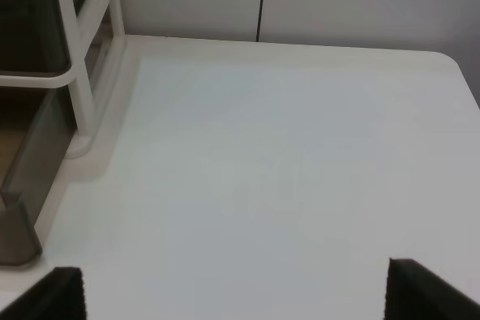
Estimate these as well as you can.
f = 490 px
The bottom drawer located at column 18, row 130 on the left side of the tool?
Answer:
yes
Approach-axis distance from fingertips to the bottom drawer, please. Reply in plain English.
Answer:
Around 353 mm forward.
